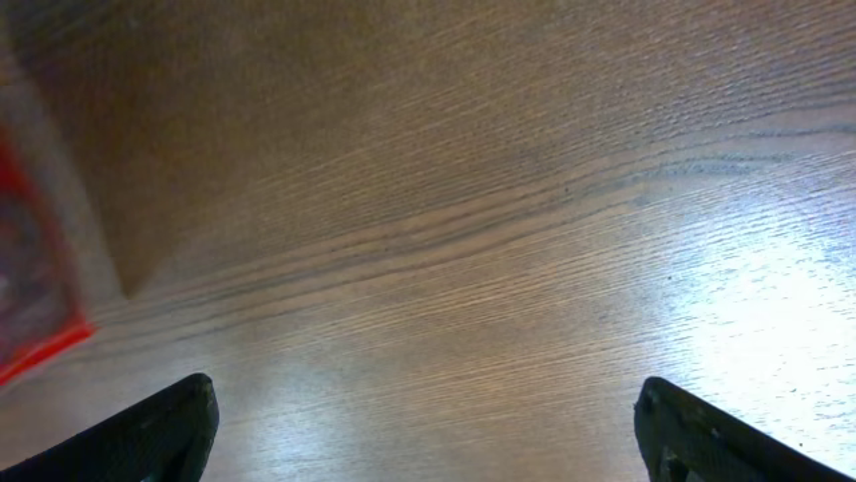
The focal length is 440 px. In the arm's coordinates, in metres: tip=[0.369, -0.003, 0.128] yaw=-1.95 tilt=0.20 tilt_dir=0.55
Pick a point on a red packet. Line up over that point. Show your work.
Red packet: pixel (43, 322)
Going straight down, the gripper lands at: (468, 227)
Offset right in the picture: about -0.289 m
Offset up in the picture: about -0.083 m
Picture right, in the arm's axes = (cos(yaw), sin(yaw)) = (cos(-1.95), sin(-1.95)) = (-0.370, -0.929)
Picture up, in the arm's axes = (-sin(yaw), cos(yaw)) = (0.929, -0.370)
Move = offset right * picture right + offset up * picture up = -0.289 * (-0.370, -0.929) + (-0.083) * (0.929, -0.370) = (0.030, 0.299) m
Goal = tip + move = (0.369, -0.003) + (0.030, 0.299) = (0.399, 0.296) m
Distance to move = sqrt(0.030^2 + 0.299^2) = 0.301 m
Lined up already (within 0.02 m)? 0.301 >= 0.02, so no
